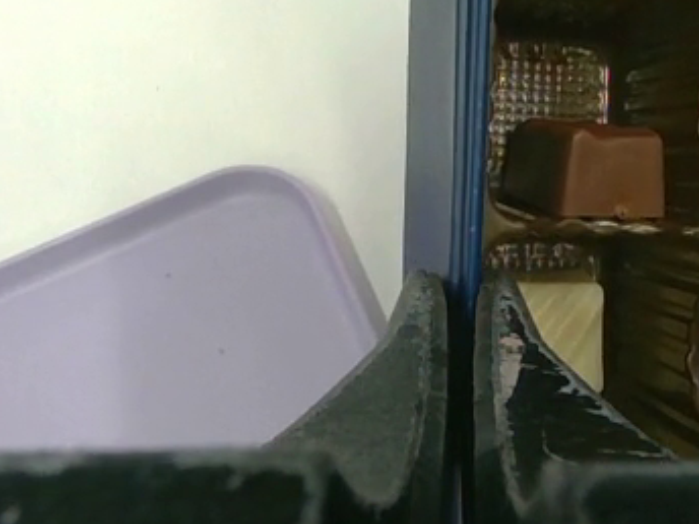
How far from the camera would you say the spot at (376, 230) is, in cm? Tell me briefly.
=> Maybe 33.8 centimeters.
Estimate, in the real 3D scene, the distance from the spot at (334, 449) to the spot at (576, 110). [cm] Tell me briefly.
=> Around 11.5 centimeters, point to point.
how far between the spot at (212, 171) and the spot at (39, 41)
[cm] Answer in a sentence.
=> It comes to 13.3 centimeters.
